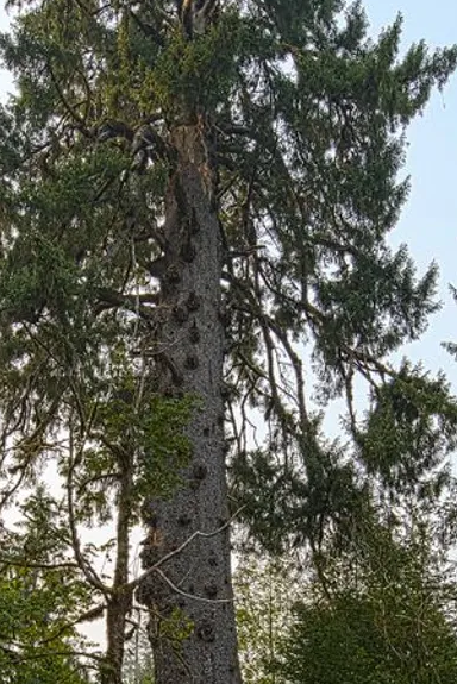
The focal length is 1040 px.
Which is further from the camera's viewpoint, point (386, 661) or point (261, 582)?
point (261, 582)

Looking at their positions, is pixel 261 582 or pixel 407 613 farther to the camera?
pixel 261 582

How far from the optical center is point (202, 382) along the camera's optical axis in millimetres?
14237

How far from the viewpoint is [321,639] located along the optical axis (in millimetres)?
16389

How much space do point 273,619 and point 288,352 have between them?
2026 centimetres

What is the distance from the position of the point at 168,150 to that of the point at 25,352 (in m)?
4.27

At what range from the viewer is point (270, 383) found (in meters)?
16.7

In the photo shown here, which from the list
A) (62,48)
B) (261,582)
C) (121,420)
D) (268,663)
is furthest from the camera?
(261,582)

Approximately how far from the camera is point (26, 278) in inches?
458

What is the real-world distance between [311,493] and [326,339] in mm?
2312

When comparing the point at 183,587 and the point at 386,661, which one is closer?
the point at 183,587

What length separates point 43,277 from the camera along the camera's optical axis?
11708mm

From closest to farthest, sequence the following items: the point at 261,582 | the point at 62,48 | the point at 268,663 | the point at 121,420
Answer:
the point at 121,420
the point at 62,48
the point at 268,663
the point at 261,582

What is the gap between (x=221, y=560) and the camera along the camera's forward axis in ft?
44.3

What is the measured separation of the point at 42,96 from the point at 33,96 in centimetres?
12

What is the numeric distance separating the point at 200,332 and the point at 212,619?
12.7ft

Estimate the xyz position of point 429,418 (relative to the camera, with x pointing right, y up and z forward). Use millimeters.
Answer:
(2858, -1078, 14870)

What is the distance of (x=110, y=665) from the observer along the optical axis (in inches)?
456

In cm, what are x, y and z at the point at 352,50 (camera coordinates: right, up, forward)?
(204, 477, 1673)

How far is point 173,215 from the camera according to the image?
50.8ft

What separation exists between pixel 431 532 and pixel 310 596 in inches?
127

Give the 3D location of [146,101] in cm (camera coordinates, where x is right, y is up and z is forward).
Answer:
(-113, 334, 1428)

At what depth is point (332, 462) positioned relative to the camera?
15594 millimetres
